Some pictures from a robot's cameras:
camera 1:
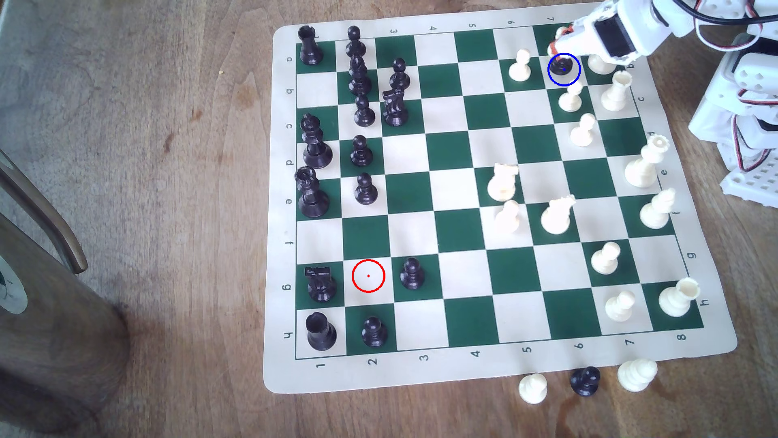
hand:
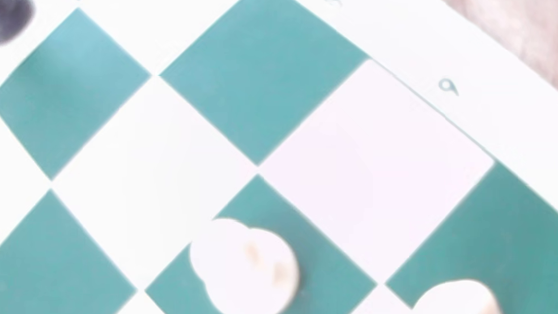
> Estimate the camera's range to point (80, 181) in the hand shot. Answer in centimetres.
16.2 cm
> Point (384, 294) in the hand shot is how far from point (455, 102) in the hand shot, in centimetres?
4.6 cm
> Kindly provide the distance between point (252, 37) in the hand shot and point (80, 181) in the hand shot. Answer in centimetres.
5.4 cm
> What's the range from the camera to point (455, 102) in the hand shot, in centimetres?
15.2 cm
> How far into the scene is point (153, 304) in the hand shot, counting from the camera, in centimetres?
14.8 cm
